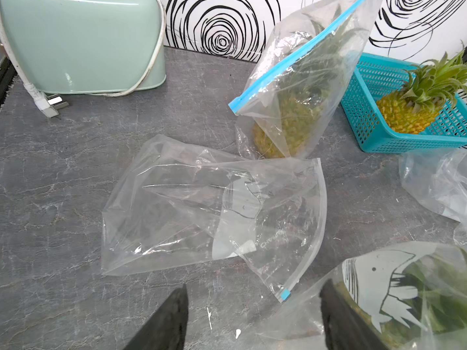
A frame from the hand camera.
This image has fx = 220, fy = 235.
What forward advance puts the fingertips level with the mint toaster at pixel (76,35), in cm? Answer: 30.3
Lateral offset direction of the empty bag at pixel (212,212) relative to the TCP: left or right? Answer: left
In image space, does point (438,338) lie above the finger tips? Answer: no
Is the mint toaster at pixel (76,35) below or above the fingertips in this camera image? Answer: above
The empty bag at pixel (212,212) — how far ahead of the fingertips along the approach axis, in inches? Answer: 9.3
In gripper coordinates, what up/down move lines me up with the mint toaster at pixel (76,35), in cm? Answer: up 11.1
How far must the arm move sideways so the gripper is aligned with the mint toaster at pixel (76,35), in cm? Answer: left 25.4
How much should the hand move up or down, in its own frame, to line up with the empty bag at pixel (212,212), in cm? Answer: down 13.4
